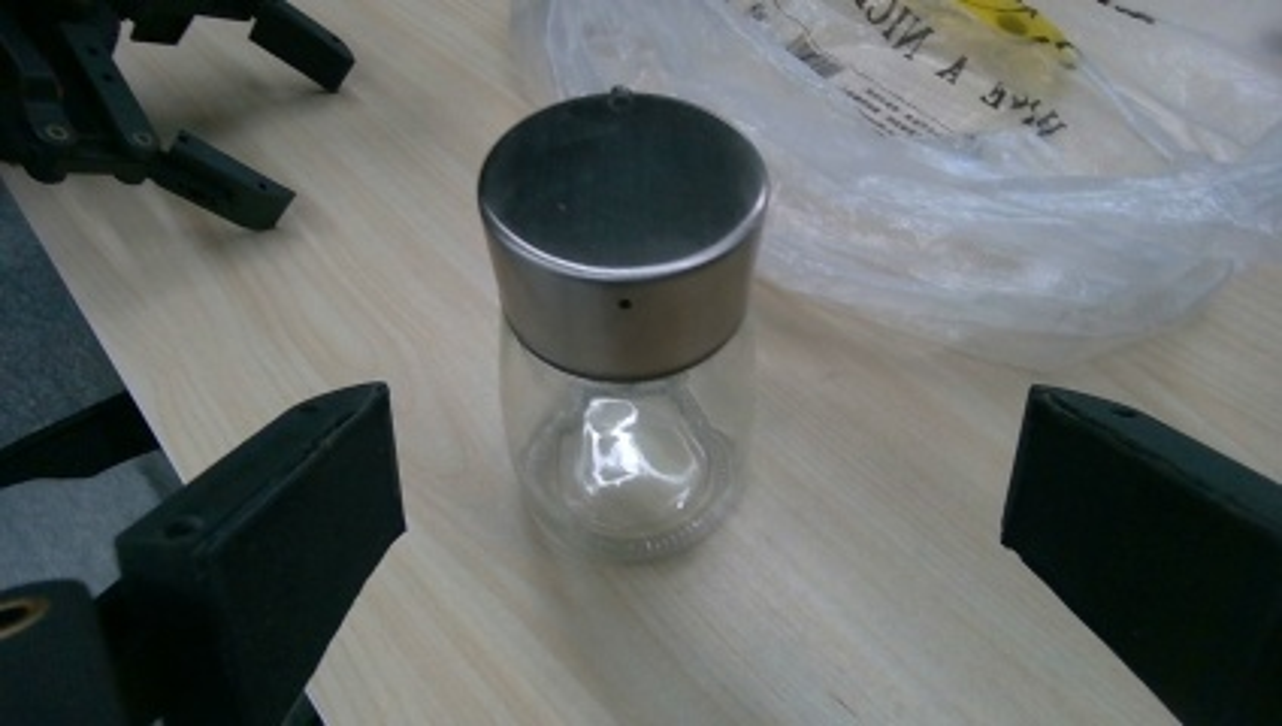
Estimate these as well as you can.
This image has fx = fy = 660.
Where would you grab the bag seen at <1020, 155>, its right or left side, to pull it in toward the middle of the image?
left
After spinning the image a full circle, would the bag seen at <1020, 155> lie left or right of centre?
right
